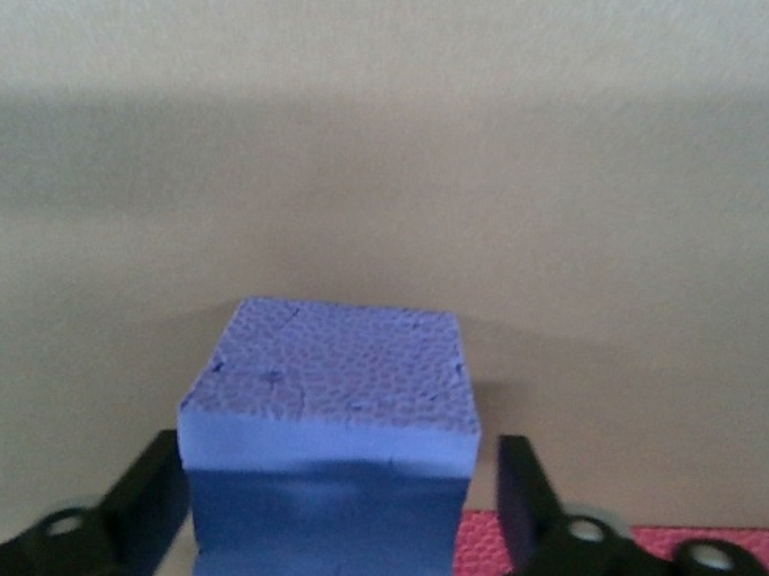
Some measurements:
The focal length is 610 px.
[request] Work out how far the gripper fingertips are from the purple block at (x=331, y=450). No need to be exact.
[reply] 5 cm
